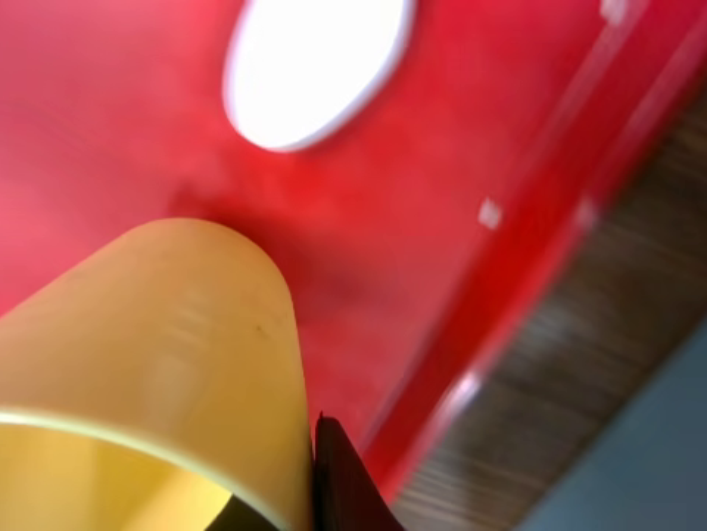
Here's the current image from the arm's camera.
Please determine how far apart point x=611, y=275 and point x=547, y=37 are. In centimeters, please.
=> ~7.2 cm
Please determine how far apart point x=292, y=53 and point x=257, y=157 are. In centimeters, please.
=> ~3.1 cm
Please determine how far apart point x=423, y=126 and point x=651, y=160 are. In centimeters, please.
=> ~6.2 cm
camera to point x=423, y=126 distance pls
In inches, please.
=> ~5.2 in
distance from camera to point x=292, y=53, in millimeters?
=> ~117 mm
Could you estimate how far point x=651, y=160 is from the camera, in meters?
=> ~0.136 m
